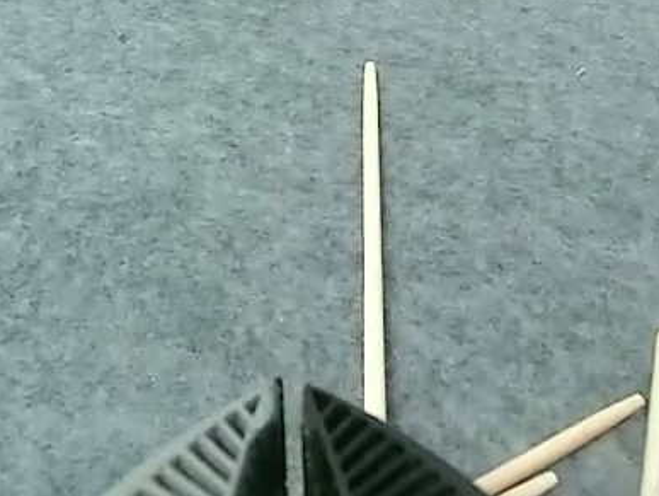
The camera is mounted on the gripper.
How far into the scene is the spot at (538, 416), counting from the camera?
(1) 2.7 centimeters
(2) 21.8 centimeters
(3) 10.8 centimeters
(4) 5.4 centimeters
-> 2
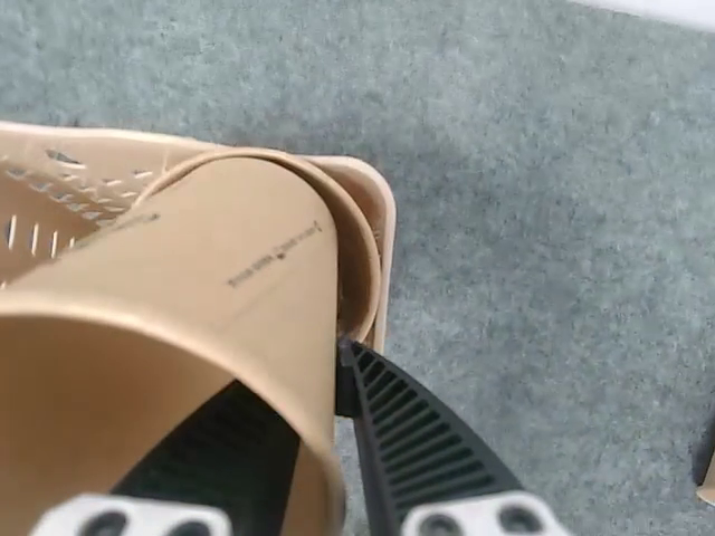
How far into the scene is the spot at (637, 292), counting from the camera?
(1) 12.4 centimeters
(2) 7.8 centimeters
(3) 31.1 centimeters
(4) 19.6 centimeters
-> 3
